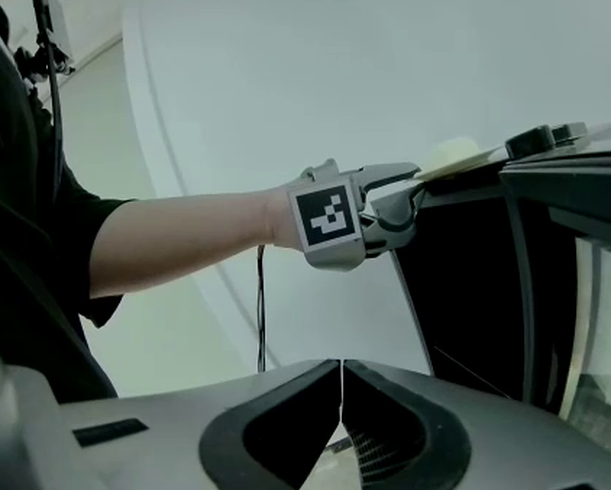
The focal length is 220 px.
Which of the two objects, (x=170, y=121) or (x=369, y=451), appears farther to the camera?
(x=170, y=121)

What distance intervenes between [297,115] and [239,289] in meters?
0.656

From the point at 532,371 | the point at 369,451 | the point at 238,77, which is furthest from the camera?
the point at 238,77

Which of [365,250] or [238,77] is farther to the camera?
[238,77]

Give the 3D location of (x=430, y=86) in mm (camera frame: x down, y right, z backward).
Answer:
(-593, 433, -625)

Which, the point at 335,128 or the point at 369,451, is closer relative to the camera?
the point at 369,451

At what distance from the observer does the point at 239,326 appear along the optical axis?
787 mm

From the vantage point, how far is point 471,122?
52.1 cm

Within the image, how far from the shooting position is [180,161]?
75.0 cm

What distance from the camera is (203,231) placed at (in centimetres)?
21.4

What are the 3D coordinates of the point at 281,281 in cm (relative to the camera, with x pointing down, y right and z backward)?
(13.1, -8.7, -77.8)

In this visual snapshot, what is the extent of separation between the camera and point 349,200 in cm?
17.7

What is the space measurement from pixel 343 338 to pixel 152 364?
2.888 ft

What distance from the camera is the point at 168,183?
75.5 cm

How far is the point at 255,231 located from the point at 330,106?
725 millimetres

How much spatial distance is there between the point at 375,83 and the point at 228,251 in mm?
878

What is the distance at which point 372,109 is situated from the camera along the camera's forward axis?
0.734 m

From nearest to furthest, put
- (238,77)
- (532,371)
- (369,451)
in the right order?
(369,451) → (532,371) → (238,77)

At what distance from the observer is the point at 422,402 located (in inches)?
2.21

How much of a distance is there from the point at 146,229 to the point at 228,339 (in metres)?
0.760

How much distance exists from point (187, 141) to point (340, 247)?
82.6cm

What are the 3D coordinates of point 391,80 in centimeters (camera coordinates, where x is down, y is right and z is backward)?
(-66.0, 31.6, -71.5)

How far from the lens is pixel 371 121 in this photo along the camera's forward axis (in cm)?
73.8
